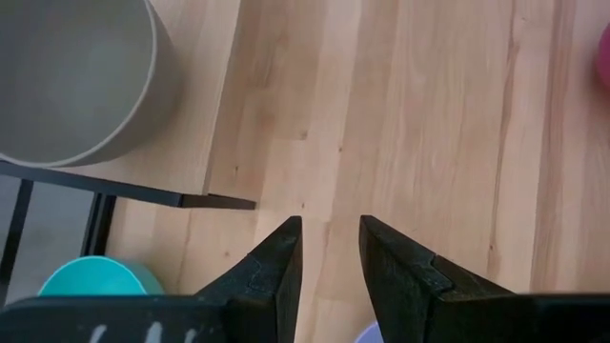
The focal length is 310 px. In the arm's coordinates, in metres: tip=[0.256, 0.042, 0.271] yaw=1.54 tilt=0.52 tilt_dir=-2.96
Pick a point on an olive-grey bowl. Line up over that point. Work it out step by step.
Olive-grey bowl: pixel (90, 77)
Spot straight below the gripper: (344, 225)
Offset right in the picture ≈ -0.207 m
Offset up in the picture ≈ 0.124 m
Picture right, in the arm's axes = (cos(yaw), sin(yaw)) = (cos(1.54), sin(1.54)) = (0.031, 1.000)
Picture up, in the arm's axes = (-sin(yaw), cos(yaw)) = (-1.000, 0.031)
Move = offset right × picture right + offset up × picture up = -0.207 × (0.031, 1.000) + 0.124 × (-1.000, 0.031) = (-0.130, -0.203) m
Target = tip + move = (0.256, 0.042) + (-0.130, -0.203) = (0.126, -0.161) m
Length of the move = √((-0.130)² + (-0.203)²) = 0.241 m
Lined up to begin with (within 0.02 m)? 0.241 ≥ 0.02, so no
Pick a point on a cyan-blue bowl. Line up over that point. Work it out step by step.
Cyan-blue bowl: pixel (93, 275)
Spot straight below the gripper: (344, 225)
Offset right in the picture ≈ -0.304 m
Offset up in the picture ≈ -0.060 m
Picture right, in the arm's axes = (cos(yaw), sin(yaw)) = (cos(1.54), sin(1.54)) = (0.031, 1.000)
Picture up, in the arm's axes = (-sin(yaw), cos(yaw)) = (-1.000, 0.031)
Move = offset right × picture right + offset up × picture up = -0.304 × (0.031, 1.000) + (-0.060) × (-1.000, 0.031) = (0.051, -0.306) m
Target = tip + move = (0.256, 0.042) + (0.051, -0.306) = (0.307, -0.264) m
Length of the move = √(0.051² + (-0.306)²) = 0.310 m
Lined up to begin with (within 0.02 m)? 0.310 ≥ 0.02, so no
